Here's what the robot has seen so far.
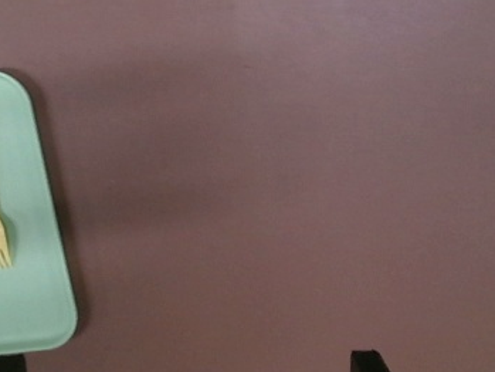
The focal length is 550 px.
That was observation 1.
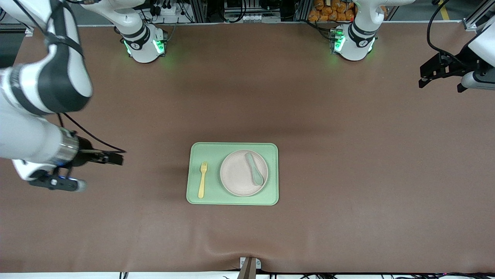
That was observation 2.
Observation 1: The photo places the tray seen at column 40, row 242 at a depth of 50.1 cm.
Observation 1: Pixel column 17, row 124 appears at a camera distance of 47.2 cm.
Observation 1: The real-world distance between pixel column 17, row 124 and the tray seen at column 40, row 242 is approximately 11.0 cm.
